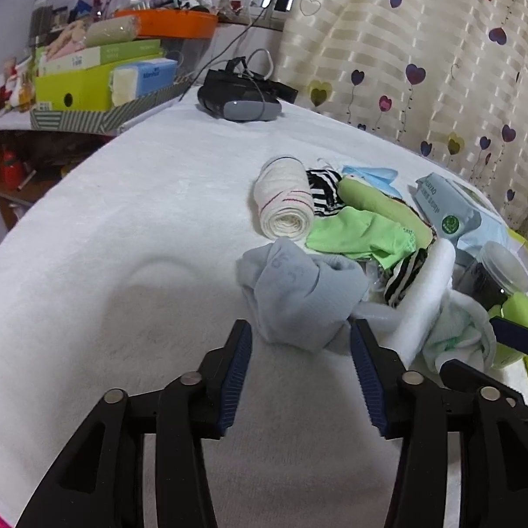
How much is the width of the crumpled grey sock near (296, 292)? 5.3 cm
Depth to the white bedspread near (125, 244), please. 17.1 cm
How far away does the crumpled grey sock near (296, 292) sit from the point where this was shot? 13.8 cm
